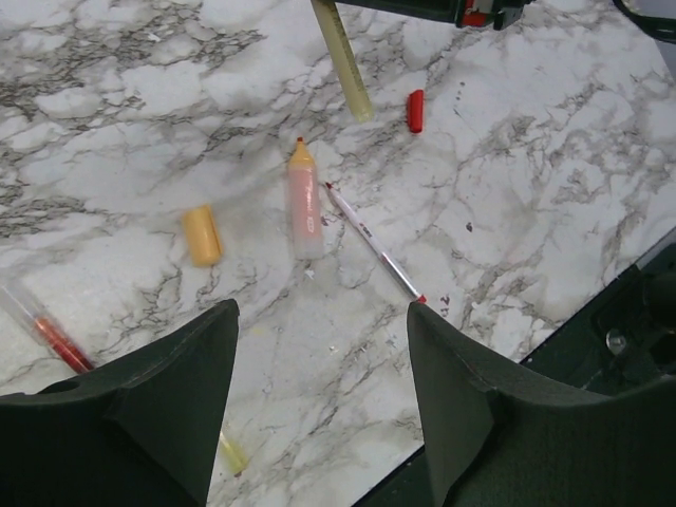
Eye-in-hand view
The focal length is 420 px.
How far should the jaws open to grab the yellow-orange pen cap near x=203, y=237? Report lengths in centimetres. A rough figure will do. I'd estimate 2 centimetres.
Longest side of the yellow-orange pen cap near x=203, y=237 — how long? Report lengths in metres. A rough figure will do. It measures roughly 0.04 metres.
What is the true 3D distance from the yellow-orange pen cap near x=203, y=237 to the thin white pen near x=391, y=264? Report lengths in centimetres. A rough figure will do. That's roughly 16 centimetres.
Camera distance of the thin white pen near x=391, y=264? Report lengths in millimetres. Looks like 361 millimetres.
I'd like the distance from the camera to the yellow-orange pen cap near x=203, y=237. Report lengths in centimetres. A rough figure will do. It's roughly 30 centimetres from the lens.
